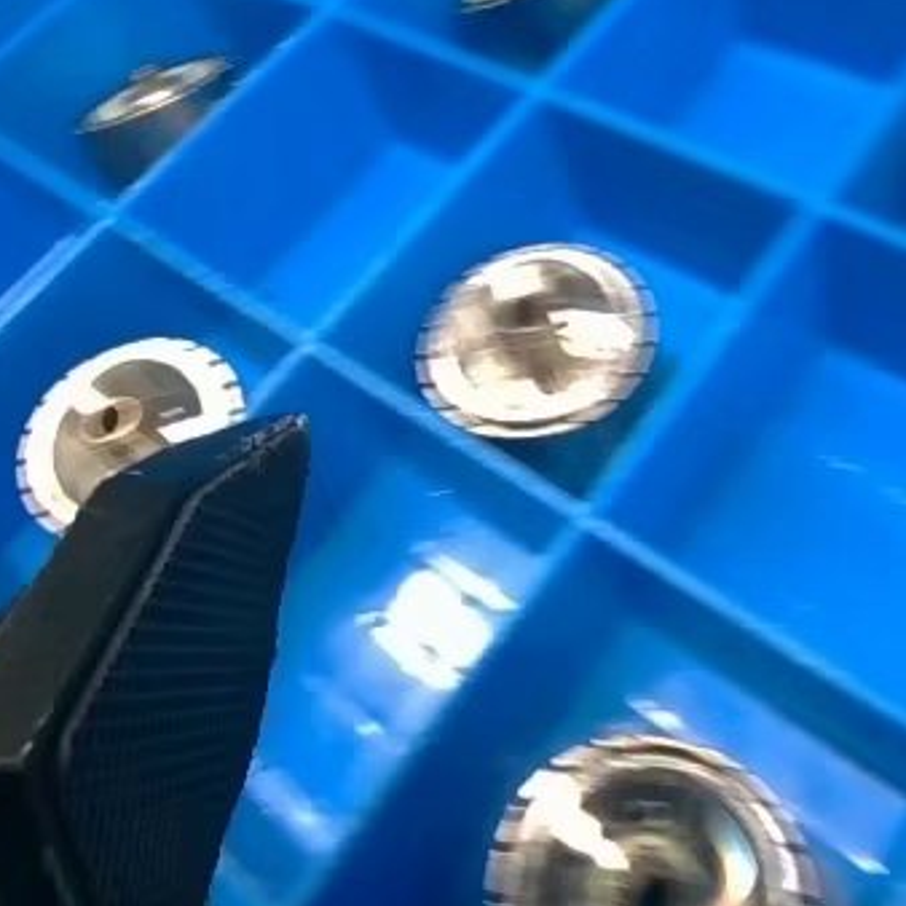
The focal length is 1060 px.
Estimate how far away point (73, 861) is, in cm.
6.1
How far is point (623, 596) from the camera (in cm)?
16.1
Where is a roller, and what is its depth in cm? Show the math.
Location: (650, 864)
Opposite edges: (491, 852), (808, 852)
Size in the image = 808 − 491 = 317 px
Actual size ≈ 4.0 cm
Depth = focal length × actual size ÷ size in the image = 1060 × 4.0 ÷ 317 = 13.4 cm
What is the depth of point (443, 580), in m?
0.183
